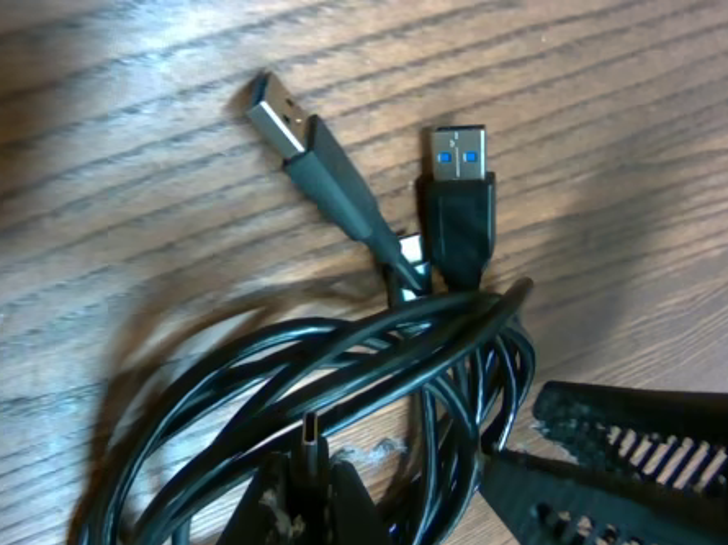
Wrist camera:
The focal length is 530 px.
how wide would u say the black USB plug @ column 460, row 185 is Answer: 0.7 in
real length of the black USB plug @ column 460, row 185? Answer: 1.7 in
